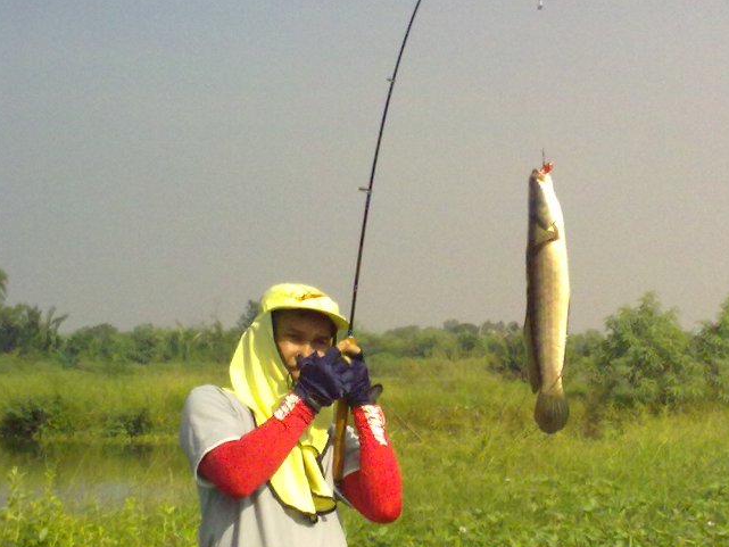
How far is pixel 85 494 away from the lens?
22.7 ft

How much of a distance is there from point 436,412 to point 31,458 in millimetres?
7845

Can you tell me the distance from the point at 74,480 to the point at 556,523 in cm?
352

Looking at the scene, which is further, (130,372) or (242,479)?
(130,372)

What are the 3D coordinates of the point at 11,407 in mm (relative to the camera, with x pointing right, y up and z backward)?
(-7990, -3044, -24394)

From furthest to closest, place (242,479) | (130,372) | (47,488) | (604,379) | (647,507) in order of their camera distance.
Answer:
(130,372), (604,379), (647,507), (47,488), (242,479)

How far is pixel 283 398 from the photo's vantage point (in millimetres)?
2324

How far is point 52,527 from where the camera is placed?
5437 mm

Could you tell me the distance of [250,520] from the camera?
2.37 metres

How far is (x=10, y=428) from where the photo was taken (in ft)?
79.9

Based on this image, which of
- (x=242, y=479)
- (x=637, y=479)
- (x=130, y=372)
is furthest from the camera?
(x=130, y=372)

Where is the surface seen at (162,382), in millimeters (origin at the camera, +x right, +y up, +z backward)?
(-5029, -2715, -26716)

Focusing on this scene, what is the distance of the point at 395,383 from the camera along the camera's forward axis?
25.5m

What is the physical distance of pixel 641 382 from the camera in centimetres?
1880

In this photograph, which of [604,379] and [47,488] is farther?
[604,379]

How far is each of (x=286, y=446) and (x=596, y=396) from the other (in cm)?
1958

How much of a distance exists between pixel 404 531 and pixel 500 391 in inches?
650

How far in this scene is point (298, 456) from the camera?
2458 millimetres

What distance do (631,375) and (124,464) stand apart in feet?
28.9

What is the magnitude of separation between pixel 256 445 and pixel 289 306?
334 millimetres

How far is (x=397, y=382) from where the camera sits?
83.9ft

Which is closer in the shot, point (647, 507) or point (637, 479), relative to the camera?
point (647, 507)

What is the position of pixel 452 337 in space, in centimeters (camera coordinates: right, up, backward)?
(168, -122, -2056)
